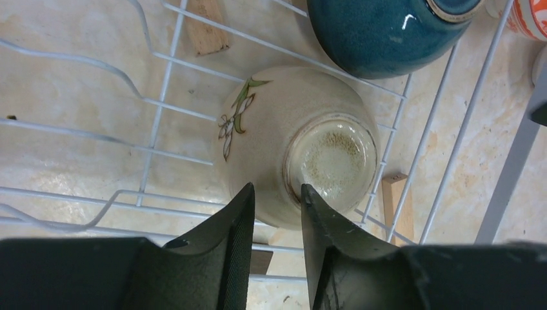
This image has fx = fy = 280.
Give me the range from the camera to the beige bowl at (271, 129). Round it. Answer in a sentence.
The depth of the beige bowl at (271, 129) is 15 cm.
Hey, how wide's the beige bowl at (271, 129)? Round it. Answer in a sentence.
The beige bowl at (271, 129) is roughly 10 cm across.
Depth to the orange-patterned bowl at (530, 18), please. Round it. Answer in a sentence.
The distance from the camera to the orange-patterned bowl at (530, 18) is 23 cm.
